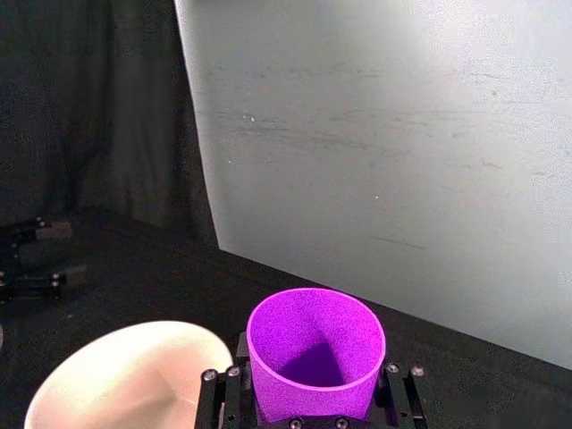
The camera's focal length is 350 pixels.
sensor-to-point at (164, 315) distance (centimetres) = 44.5
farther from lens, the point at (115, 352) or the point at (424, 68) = point at (424, 68)
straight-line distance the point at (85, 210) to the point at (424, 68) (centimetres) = 76.8
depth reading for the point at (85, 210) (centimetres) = 80.3
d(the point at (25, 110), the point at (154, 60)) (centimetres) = 29.0
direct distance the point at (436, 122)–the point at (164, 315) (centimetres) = 54.2
